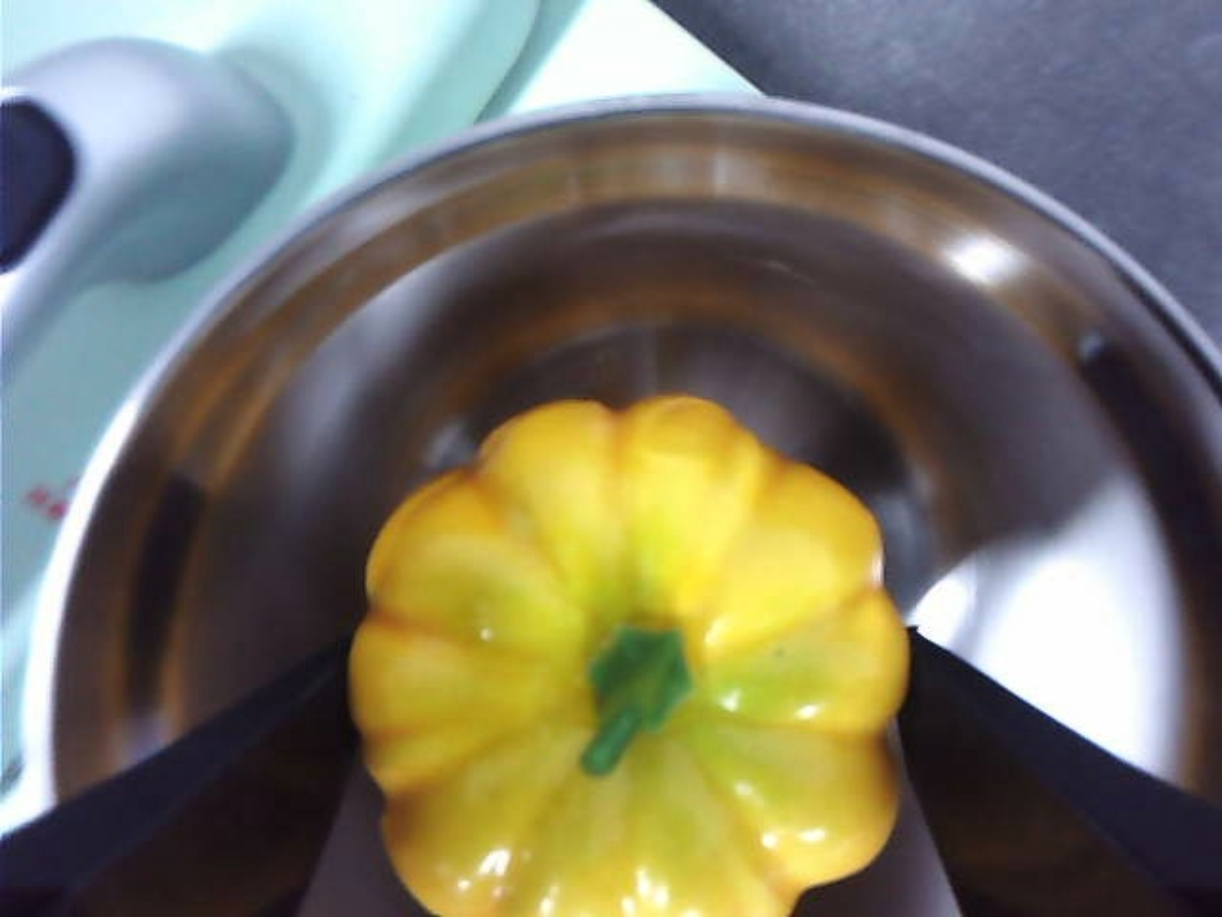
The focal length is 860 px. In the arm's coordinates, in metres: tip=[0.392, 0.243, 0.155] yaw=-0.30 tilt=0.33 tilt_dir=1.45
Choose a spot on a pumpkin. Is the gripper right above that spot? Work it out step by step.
Pumpkin: pixel (575, 537)
Where the gripper would land: (632, 663)
Offset right in the picture ≈ -0.007 m
Offset up in the picture ≈ 0.021 m
Picture right, in the arm's axes = (cos(yaw), sin(yaw)) = (cos(-0.30), sin(-0.30)) = (0.955, -0.296)
Picture up, in the arm's axes = (-sin(yaw), cos(yaw)) = (0.296, 0.955)
Move = offset right * picture right + offset up * picture up = -0.007 * (0.955, -0.296) + 0.021 * (0.296, 0.955) = (0.000, 0.022) m
Target = tip + move = (0.392, 0.243) + (0.000, 0.022) = (0.392, 0.265) m
Length of the move = sqrt(0.000^2 + 0.022^2) = 0.022 m
Lined up (within 0.02 m)? 0.022 >= 0.02, so no
